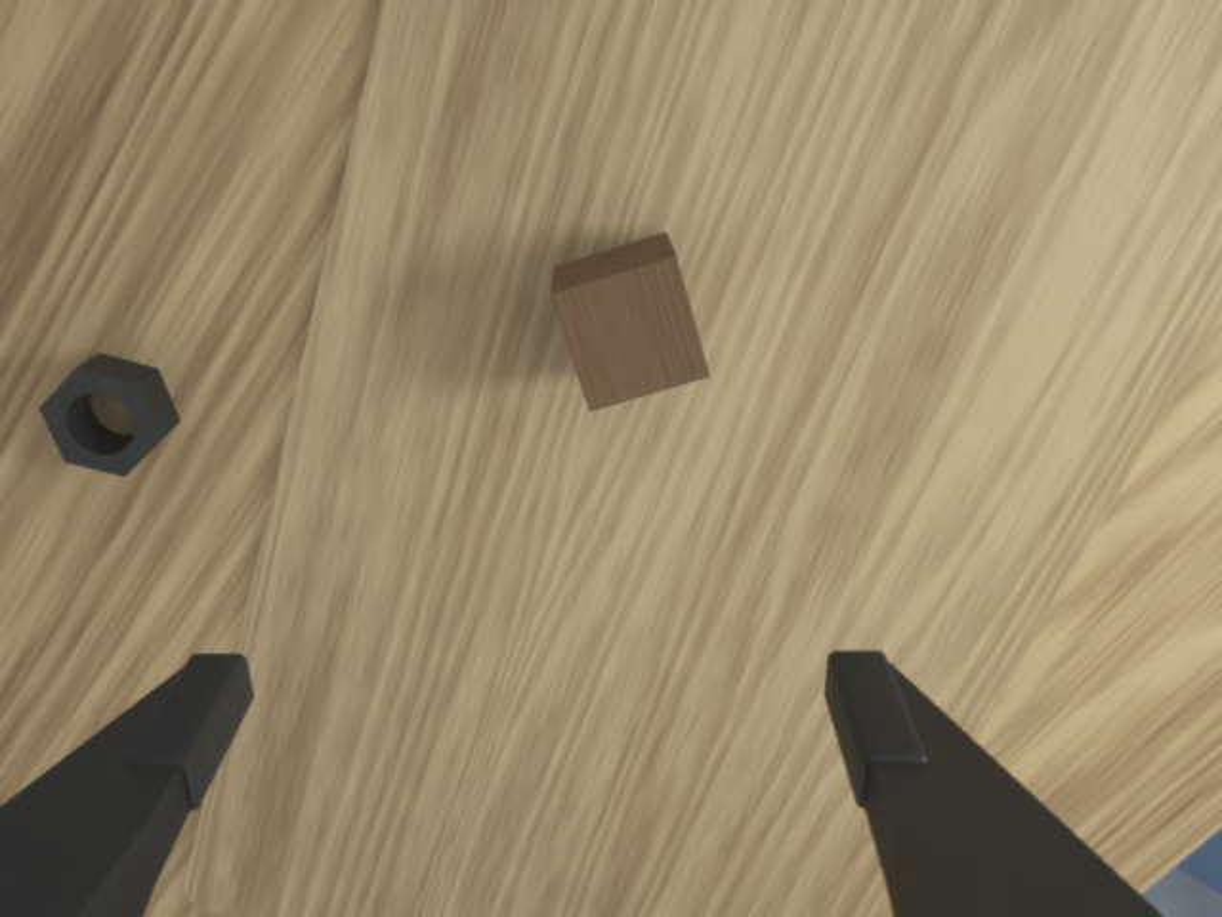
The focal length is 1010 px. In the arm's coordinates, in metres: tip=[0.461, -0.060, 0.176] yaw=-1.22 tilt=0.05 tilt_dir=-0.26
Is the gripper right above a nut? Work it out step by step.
Nut: at (90, 432)
Spot straight below the gripper: (567, 250)
Error right in the image: about -0.184 m
Error up in the image: about -0.066 m
Image right, in the arm's axes = (cos(yaw), sin(yaw)) = (cos(-1.22), sin(-1.22)) = (0.344, -0.939)
Image up, in the arm's axes = (-sin(yaw), cos(yaw)) = (0.939, 0.344)
Move = error right * image right + error up * image up = -0.184 * (0.344, -0.939) + (-0.066) * (0.939, 0.344) = (-0.125, 0.150) m
Goal = tip + move = (0.461, -0.060) + (-0.125, 0.150) = (0.336, 0.090) m
Distance to move = sqrt((-0.125)^2 + 0.150^2) = 0.195 m
Lined up (within 0.02 m)? 0.195 >= 0.02, so no
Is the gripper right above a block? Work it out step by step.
Block: at (629, 321)
Spot straight below the gripper: (567, 250)
Error right in the image: about 0.021 m
Error up in the image: about -0.016 m
Image right, in the arm's axes = (cos(yaw), sin(yaw)) = (cos(-1.22), sin(-1.22)) = (0.344, -0.939)
Image up, in the arm's axes = (-sin(yaw), cos(yaw)) = (0.939, 0.344)
Move = error right * image right + error up * image up = 0.021 * (0.344, -0.939) + (-0.016) * (0.939, 0.344) = (-0.008, -0.025) m
Goal = tip + move = (0.461, -0.060) + (-0.008, -0.025) = (0.453, -0.085) m
Distance to move = sqrt((-0.008)^2 + (-0.025)^2) = 0.026 m
Lined up (within 0.02 m)? 0.026 >= 0.02, so no
